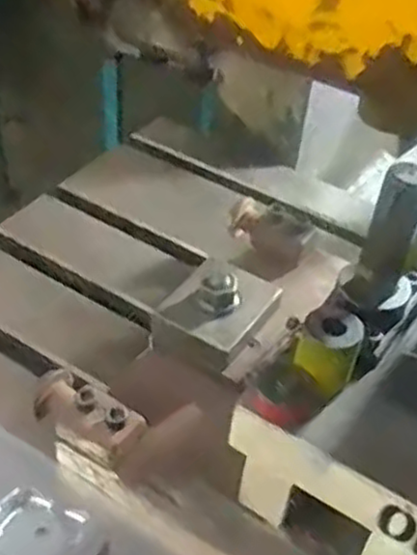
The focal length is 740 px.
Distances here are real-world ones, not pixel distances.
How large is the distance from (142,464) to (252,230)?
0.298 meters

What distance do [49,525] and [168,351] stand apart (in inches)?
8.95

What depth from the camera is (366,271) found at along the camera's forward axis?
0.542m

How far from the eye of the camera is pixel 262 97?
0.932 m

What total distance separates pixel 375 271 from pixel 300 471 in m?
0.152

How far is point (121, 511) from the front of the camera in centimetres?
56.9

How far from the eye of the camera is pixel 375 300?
546mm

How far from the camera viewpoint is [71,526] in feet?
1.534

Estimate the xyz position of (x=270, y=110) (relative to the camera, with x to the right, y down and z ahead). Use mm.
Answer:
(77, -207, 934)

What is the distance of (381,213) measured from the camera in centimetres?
52.0

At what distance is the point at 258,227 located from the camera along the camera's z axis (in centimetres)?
77.7

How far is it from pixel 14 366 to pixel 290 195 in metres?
0.430

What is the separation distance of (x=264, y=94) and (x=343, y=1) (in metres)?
0.760

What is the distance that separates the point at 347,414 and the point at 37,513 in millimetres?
216

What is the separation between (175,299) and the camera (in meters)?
0.674

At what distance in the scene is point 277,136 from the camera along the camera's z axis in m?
0.940

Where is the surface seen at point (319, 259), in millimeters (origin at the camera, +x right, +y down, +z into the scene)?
(113, -18, 768)

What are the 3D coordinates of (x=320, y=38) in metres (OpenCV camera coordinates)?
(0.029, -0.062, 0.197)
